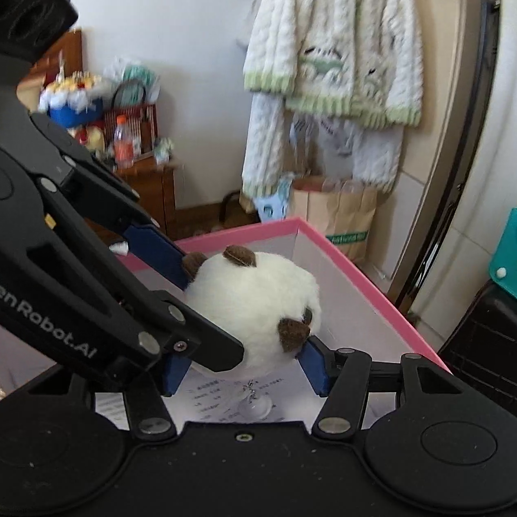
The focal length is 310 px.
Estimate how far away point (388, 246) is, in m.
1.157
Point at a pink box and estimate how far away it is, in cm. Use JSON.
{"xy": [360, 318], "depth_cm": 20.4}
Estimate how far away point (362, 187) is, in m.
1.001
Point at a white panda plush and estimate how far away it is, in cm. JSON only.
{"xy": [258, 296], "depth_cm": 12.9}
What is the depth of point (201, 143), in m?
1.321
